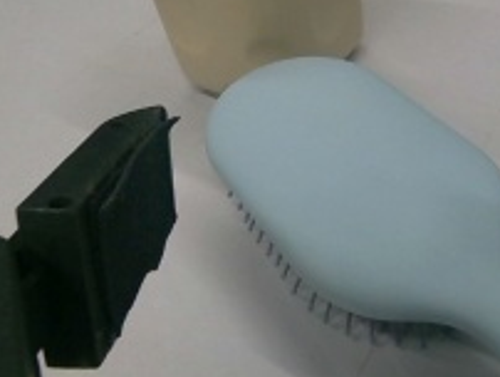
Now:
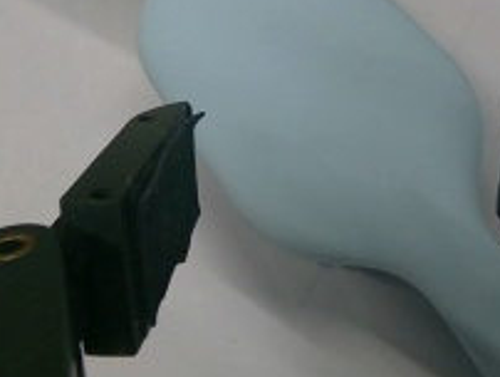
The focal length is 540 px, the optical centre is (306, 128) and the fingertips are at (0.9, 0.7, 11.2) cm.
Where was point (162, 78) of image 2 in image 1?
[221, 159]
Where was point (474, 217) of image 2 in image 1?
out of view
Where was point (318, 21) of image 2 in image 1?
[364, 115]
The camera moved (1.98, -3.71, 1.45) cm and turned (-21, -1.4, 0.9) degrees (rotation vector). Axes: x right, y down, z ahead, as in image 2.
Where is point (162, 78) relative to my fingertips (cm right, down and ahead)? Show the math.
Match in image 1: (221, 159)
Lens distortion: small
Without the rotation = (221, 159) rotated by (21, 1.4, -0.9) degrees = (230, -43)
Parallax in y = -43 - 78 = -121 px
Pixels from centre = -43 - 128 = -171 px
Depth = (focal length * move down - pixels from centre * move ahead) / parallax = (540 * (-3.71) - (-171) * 1.45) / (-121) = (-2003.4 - (-247.95)) / (-121) = -1755.45 / (-121) = 14.5 cm
Right of the camera = (x - centre x) * depth / focal length = (162 - 306) * 14.5 / 540 = -3.9 cm
Down from the camera = (y - centre y) * depth / focal length = (78 - 128) * 14.5 / 540 = -1.3 cm
From the fingertips = (right, down, depth) - fingertips = (-3.9, -1.3, 14.5) - (0.9, 0.7, 11.2) = (-4.8, -2.0, 3.3) cm
Between the fingers? no
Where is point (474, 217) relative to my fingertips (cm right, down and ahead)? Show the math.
Match in image 1: out of view, so can't triangulate
Depth: about 12.5 cm
Right of the camera = (x - centre x) * depth / focal length = (474 - 306) * 12.5 / 540 = 3.9 cm
Down from the camera = (y - centre y) * depth / focal length = (217 - 128) * 12.5 / 540 = 2.1 cm
From the fingertips = (right, down, depth) - fingertips = (3.9, 2.1, 12.5) - (0.9, 0.7, 11.2) = (3.0, 1.4, 1.3) cm
Between the fingers? maybe
